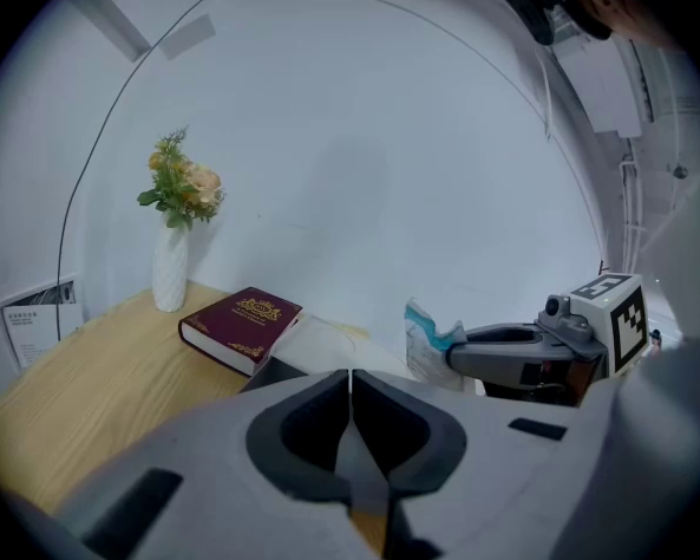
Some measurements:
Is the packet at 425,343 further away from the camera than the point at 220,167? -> no
